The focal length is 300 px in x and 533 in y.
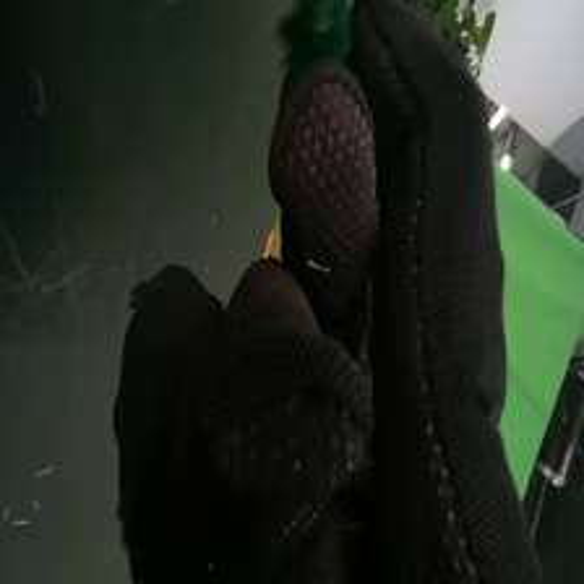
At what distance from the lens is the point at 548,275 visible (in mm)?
1232

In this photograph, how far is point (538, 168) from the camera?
2.996m

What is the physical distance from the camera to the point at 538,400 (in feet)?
3.953

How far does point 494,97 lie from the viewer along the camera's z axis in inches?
113.93

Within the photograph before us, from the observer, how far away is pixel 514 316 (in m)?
1.232

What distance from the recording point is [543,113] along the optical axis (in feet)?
9.098

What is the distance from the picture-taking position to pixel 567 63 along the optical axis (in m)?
2.470

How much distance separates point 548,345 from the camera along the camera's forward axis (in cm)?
122.0

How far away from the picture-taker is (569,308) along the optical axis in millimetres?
1224
